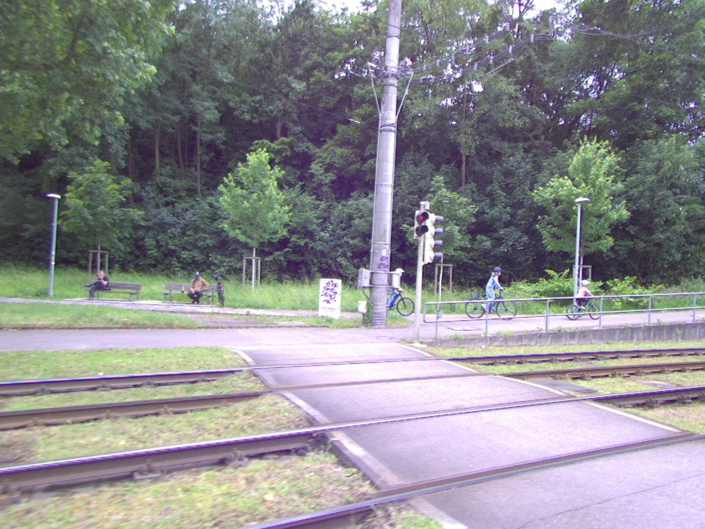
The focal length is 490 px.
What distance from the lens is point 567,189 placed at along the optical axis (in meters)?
20.7

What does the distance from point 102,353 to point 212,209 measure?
24.8 metres

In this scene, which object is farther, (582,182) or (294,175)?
(294,175)

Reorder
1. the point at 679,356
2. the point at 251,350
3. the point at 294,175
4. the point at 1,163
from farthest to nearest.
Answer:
the point at 1,163 > the point at 294,175 > the point at 679,356 > the point at 251,350

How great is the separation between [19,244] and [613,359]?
3412 centimetres

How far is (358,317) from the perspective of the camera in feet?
46.9

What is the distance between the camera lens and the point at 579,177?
2120 cm

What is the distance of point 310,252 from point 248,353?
72.8 ft

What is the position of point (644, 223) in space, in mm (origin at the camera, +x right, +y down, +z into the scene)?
(13559, -1846, 23154)

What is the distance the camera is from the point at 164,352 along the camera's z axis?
827 centimetres

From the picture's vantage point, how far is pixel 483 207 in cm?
2652

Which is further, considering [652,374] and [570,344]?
[570,344]

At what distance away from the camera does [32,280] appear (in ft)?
72.5

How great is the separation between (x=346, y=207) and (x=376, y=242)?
16.5m

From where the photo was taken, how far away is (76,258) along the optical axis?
3199 cm

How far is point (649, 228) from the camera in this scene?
22.9 m

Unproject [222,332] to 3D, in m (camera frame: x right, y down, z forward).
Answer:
(-2.95, 1.47, 10.93)

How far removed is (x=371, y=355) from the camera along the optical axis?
8706 mm

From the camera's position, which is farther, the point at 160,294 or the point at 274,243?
the point at 274,243

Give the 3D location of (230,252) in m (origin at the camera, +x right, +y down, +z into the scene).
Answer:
(-7.97, -0.75, 31.56)

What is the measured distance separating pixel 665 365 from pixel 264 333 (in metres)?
8.51

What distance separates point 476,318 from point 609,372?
628cm

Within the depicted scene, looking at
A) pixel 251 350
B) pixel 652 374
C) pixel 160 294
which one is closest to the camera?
pixel 251 350
